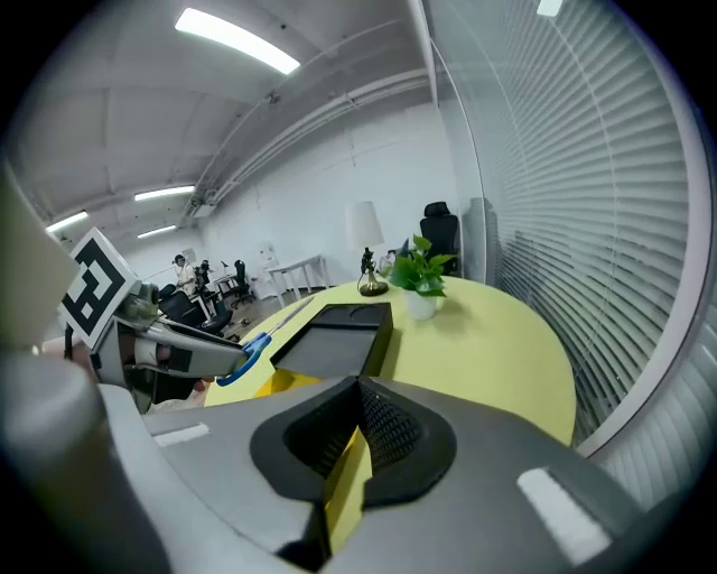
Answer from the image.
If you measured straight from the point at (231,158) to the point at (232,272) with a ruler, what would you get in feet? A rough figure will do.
11
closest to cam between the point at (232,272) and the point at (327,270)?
point at (327,270)
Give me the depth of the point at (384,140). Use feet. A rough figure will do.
6
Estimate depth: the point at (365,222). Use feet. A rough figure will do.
2
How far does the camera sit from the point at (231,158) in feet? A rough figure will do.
9
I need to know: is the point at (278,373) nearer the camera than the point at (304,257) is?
yes
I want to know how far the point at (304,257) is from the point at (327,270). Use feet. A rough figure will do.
2
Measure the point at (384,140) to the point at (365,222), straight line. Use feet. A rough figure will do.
8
